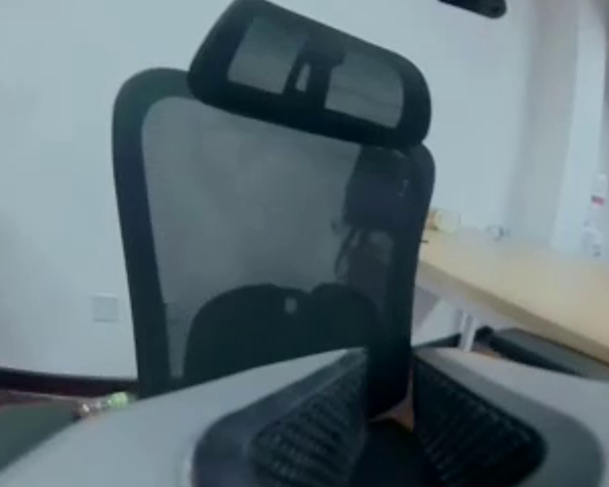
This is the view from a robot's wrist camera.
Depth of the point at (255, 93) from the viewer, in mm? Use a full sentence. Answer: From where the picture was taken, the point at (255, 93) is about 278 millimeters away.
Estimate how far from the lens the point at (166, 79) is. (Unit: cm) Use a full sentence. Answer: Along the camera's viewing axis, the point at (166, 79) is 26.2 centimeters out.
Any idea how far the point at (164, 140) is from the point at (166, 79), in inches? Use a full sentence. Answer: The point at (164, 140) and the point at (166, 79) are 2.3 inches apart.
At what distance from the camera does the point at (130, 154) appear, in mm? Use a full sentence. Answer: From where the picture was taken, the point at (130, 154) is about 266 millimeters away.
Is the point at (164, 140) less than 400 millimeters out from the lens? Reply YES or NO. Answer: YES.
